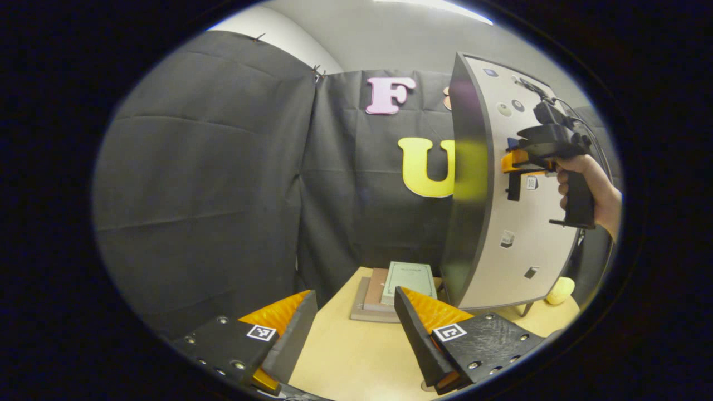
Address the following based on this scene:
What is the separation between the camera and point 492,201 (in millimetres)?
302

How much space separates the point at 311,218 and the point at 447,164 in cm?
78.6

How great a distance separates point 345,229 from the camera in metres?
0.940

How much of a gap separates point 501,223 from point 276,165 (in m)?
0.909

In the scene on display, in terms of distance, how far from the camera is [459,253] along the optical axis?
17.67 inches

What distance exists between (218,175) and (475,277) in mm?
933

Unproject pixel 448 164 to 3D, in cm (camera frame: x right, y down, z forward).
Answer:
(46.1, -22.1, 78.1)

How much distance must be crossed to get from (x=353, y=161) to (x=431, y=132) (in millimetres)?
456

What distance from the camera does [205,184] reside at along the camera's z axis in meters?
0.507

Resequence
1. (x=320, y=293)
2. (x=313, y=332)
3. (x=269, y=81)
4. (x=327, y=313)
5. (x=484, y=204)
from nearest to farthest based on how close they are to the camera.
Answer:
(x=484, y=204), (x=313, y=332), (x=327, y=313), (x=269, y=81), (x=320, y=293)

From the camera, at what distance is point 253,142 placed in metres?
0.674

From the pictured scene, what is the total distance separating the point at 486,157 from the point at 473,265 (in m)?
0.286

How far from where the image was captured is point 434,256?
814 mm

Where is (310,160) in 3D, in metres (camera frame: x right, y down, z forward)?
(-0.252, -0.274, 0.949)

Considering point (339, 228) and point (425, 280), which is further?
point (339, 228)

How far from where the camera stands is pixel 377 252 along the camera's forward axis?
2.951 ft

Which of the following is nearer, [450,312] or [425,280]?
[450,312]

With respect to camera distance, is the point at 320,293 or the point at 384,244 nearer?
the point at 384,244

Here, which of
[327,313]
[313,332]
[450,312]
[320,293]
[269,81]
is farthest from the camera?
[320,293]

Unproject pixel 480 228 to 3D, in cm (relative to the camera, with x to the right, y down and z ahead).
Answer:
(28.7, 6.7, 33.2)

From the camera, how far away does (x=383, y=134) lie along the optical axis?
0.871m

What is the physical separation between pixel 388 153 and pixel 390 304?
0.762 m

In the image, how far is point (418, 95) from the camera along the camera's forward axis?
820mm
